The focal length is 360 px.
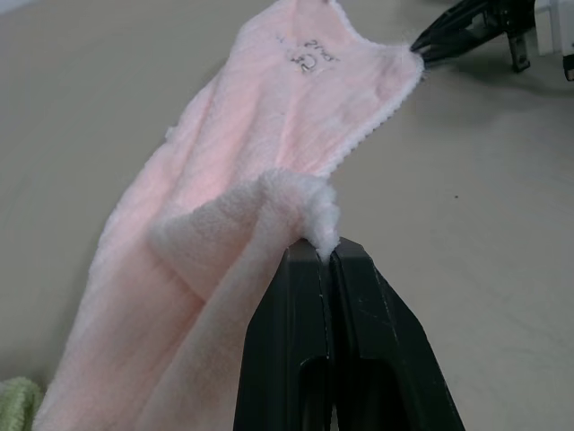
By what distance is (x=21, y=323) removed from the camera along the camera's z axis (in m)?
0.198

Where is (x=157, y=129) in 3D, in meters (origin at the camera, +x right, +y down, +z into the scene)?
(-0.106, -0.073, 0.293)

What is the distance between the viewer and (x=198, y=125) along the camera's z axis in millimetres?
280

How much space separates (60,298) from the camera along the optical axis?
0.205 metres

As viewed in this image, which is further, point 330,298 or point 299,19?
point 299,19

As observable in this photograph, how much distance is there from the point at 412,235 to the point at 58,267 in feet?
0.712

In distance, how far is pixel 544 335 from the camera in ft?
0.569

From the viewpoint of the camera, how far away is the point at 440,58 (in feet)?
1.053

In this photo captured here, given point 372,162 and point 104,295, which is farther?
point 372,162

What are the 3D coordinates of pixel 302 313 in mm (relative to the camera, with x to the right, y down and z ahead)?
(3, 17, 64)

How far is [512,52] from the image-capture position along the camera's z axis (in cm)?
29.5

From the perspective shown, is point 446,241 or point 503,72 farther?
point 503,72

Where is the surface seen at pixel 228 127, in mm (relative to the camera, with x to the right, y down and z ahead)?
(-44, -68, 270)

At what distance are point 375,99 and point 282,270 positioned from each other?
9.73 inches

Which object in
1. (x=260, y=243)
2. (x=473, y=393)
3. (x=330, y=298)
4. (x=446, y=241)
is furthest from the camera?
(x=446, y=241)

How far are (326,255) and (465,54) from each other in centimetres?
32.8

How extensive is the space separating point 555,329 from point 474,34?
0.816 ft

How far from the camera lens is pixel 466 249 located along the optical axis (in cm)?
20.4

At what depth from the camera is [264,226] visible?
101 millimetres

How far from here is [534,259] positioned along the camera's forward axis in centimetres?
19.8

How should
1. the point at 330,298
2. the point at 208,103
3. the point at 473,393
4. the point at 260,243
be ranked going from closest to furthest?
the point at 330,298, the point at 260,243, the point at 473,393, the point at 208,103

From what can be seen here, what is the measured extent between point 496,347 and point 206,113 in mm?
251

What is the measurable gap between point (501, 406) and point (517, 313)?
4.8 centimetres
